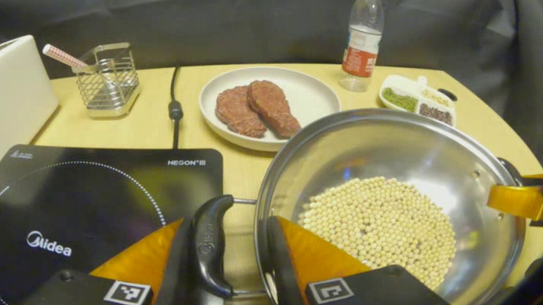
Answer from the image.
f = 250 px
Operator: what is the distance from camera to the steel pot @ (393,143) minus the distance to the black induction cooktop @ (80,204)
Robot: About 9.7 centimetres.
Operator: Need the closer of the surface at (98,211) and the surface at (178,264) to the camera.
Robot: The surface at (178,264).
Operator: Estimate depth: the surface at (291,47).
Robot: About 50.6 centimetres.
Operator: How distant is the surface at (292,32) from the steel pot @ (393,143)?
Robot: About 37.6 centimetres.
